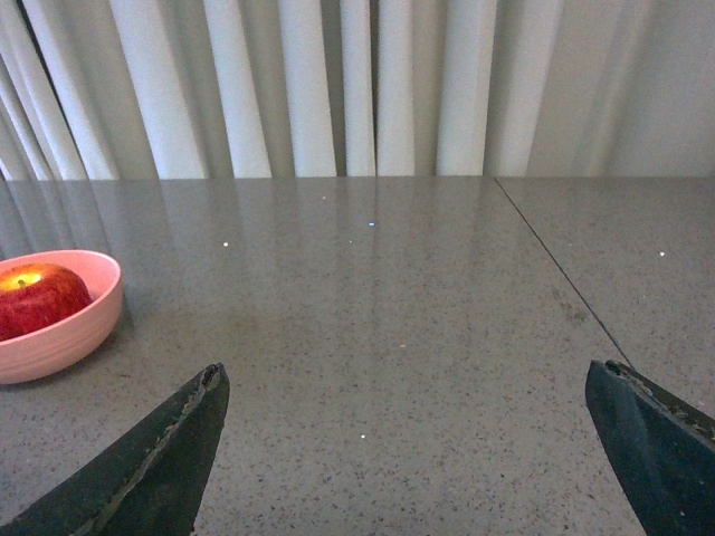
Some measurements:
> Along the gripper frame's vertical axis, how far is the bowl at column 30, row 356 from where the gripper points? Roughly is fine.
Down: 11 cm
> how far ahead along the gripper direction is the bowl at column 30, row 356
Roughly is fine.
Approximately 14 cm
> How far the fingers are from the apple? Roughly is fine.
Approximately 30 cm
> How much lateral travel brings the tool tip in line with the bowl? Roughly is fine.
Left: 21 cm
